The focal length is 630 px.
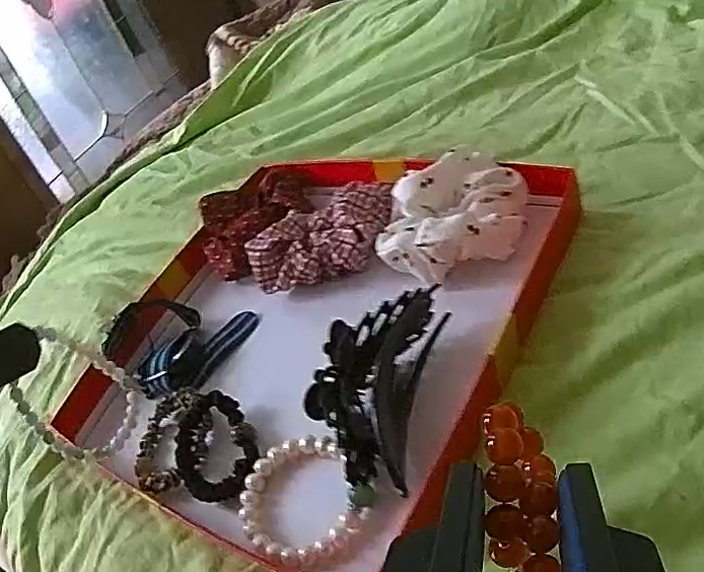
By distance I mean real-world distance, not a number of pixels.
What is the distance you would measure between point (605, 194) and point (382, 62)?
31.8cm

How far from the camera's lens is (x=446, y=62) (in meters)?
0.565

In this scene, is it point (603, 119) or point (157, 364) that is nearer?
point (157, 364)

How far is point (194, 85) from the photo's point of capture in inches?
49.06

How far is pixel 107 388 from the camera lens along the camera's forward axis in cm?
40.5

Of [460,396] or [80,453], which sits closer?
[460,396]

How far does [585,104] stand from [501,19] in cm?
17.6

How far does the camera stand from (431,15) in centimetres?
59.7

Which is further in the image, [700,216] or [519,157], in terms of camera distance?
[519,157]

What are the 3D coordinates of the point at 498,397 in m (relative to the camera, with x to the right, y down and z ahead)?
(0.067, 0.052, 0.280)

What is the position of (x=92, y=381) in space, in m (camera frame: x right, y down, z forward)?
(-0.180, 0.061, 0.397)

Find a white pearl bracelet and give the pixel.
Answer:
[300, 502]

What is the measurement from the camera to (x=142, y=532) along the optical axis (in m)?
0.310

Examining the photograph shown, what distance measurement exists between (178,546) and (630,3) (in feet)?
1.908

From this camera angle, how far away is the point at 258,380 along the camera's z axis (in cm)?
35.6

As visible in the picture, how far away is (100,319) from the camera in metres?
0.469

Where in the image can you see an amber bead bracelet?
(523,513)

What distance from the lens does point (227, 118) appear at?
0.685 m

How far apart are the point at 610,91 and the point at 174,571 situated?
0.437 meters
